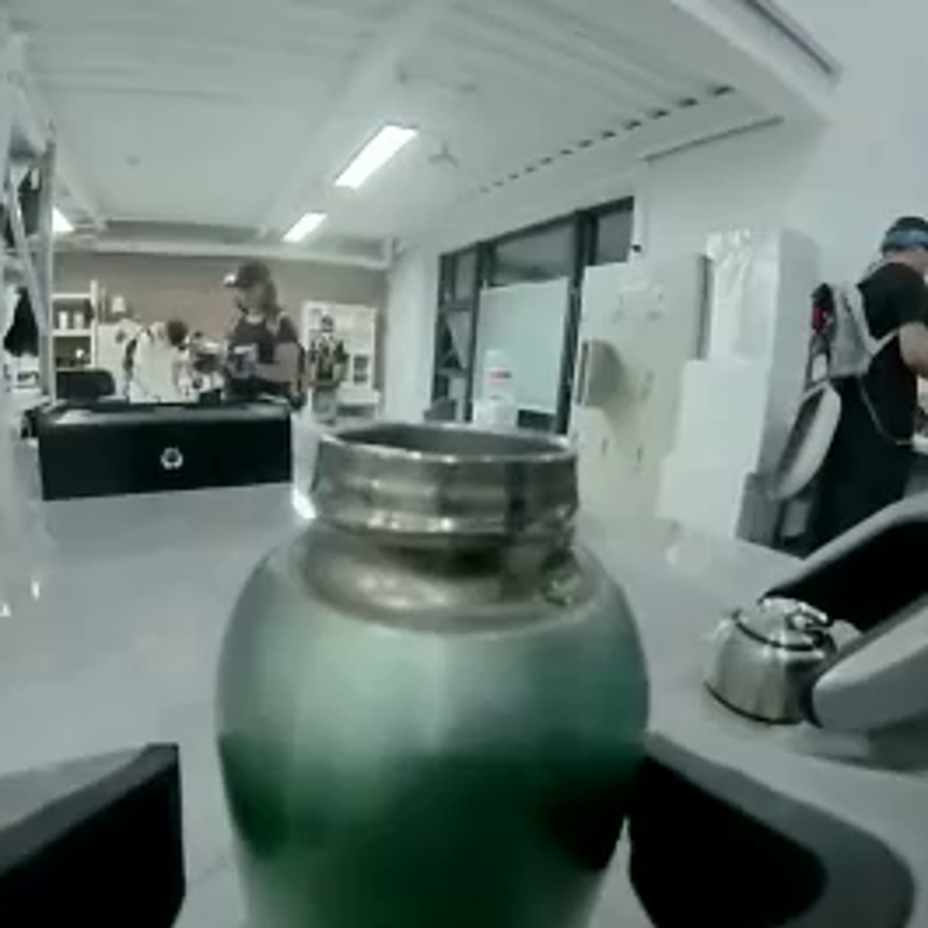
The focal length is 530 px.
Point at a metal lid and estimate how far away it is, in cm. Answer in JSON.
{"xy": [414, 481], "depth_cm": 8.5}
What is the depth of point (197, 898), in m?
0.106
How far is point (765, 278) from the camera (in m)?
2.230
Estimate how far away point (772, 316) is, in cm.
223.2
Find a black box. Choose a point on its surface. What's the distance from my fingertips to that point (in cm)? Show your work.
Where the fingertips would meet: at (450, 734), depth ≈ 11.0 cm
Black box: at (96, 449), depth ≈ 44.7 cm
Forward = object depth - fingertip depth = 44.7 - 11.0 = 33.7 cm
Right of the fingertips ≈ -30.2 cm
Down from the fingertips ≈ -9.2 cm
Distance = √(forward² + right² + down²) = √(33.7² + (-30.2)² + (-9.2)²) = 46.2 cm
